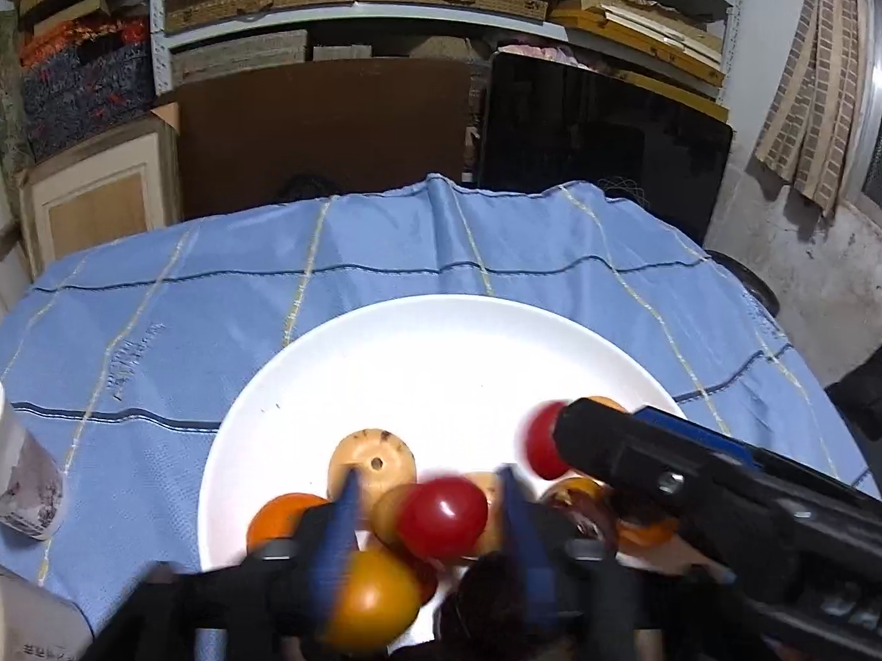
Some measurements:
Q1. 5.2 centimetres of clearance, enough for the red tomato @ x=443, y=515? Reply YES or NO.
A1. YES

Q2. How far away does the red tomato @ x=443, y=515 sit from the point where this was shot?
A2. ~11.8 centimetres

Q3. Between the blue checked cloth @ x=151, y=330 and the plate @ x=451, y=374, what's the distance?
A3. ~24.3 centimetres

